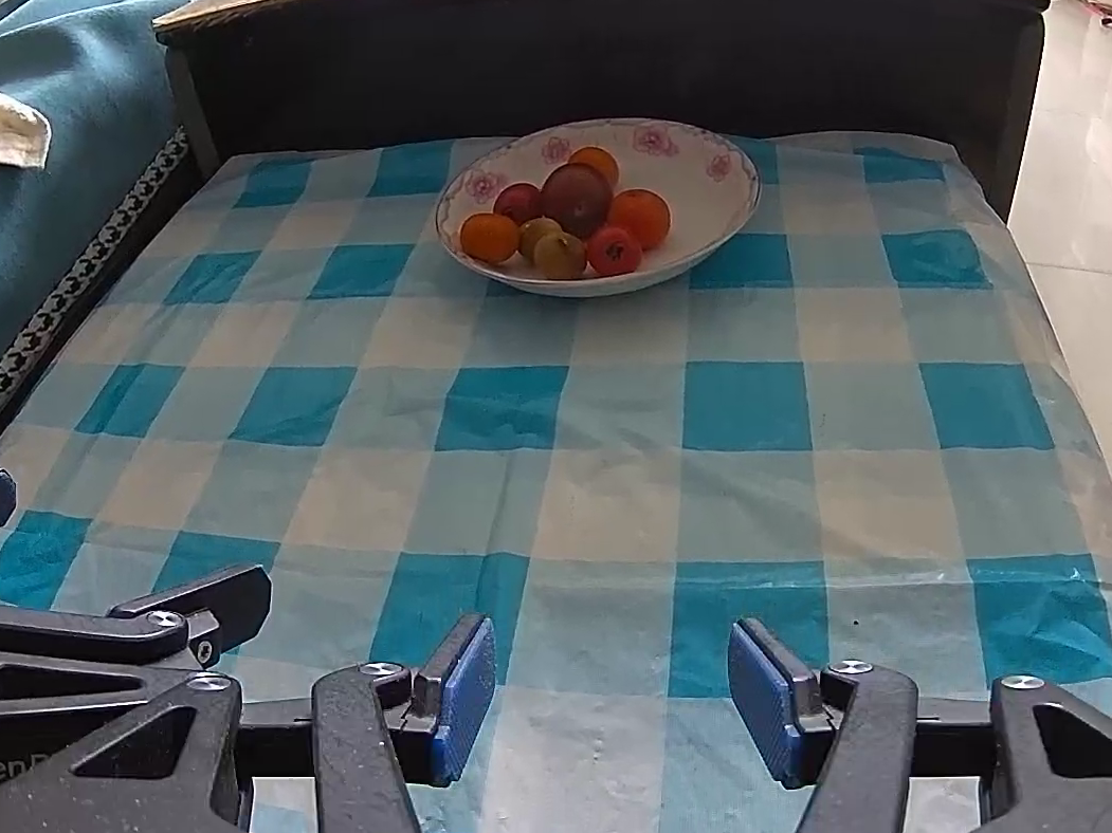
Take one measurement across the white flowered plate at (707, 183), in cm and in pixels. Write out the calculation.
Actual span: about 17.5 cm
Opposite edges: (437, 230), (759, 186)
Span in pixels = sqrt((759 - 437)^2 + (230 - 186)^2) = 325 px
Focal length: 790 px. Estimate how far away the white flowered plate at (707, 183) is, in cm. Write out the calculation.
Depth = focal length * actual span / span in pixels = 790 * 17.5 / 325 = 42.5 cm
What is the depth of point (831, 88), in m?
0.460
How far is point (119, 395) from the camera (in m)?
0.377
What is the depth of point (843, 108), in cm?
47.0
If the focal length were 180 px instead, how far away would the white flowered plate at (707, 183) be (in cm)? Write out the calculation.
Depth = focal length * actual span / span in pixels = 180 * 17.5 / 325 = 9.7 cm
